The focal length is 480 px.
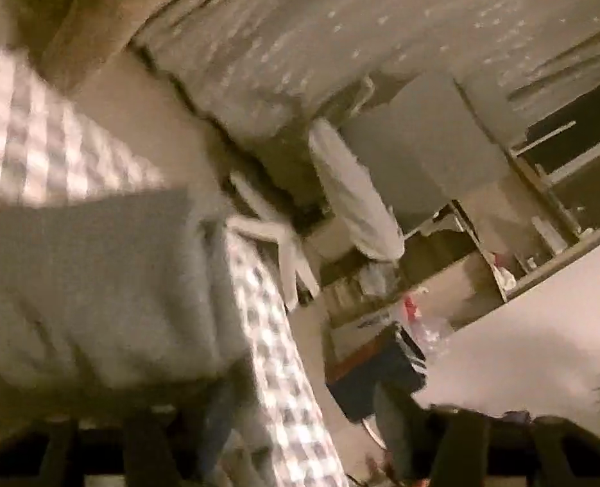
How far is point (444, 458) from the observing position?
75mm

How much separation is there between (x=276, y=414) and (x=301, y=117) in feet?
5.965

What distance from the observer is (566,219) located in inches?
76.50

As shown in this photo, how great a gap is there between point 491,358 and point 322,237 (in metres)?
0.948

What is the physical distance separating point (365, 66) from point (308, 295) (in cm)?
99.4

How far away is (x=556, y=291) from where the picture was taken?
180.6 centimetres

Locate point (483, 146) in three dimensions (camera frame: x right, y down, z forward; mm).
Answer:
(684, -370, 1684)

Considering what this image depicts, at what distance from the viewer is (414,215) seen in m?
1.676

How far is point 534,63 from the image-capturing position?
2.098 m

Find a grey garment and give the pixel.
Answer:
(85, 285)

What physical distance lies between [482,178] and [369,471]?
111.6 centimetres

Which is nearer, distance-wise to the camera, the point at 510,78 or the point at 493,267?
the point at 493,267

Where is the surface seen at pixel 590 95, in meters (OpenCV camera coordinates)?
(1.703, -0.906, 2.368)

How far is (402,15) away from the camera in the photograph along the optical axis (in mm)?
1799

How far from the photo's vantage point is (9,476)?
6.6cm

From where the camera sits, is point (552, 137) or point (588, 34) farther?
point (552, 137)

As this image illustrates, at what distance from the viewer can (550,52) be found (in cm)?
206.6

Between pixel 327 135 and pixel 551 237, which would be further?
pixel 551 237
